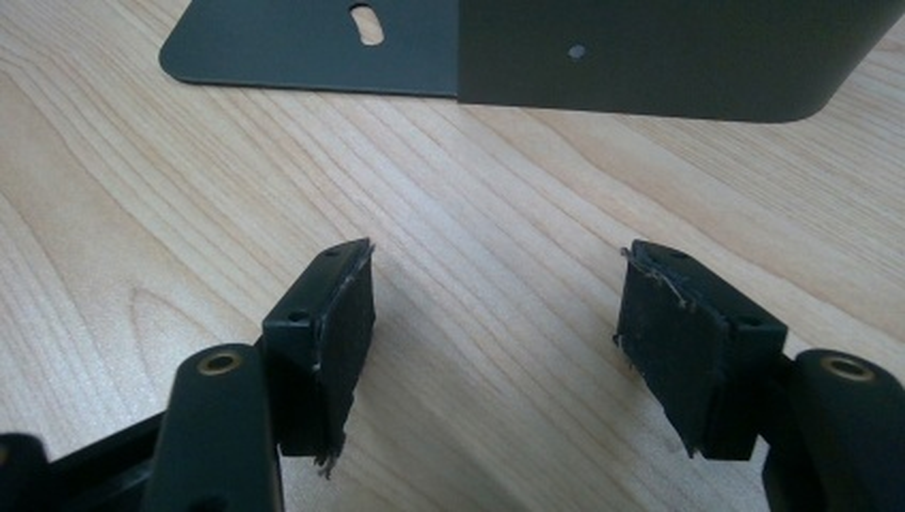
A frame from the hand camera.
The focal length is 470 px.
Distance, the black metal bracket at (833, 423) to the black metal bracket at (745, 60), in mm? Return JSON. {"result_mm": 107}
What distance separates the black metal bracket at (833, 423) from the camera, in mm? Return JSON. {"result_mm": 53}
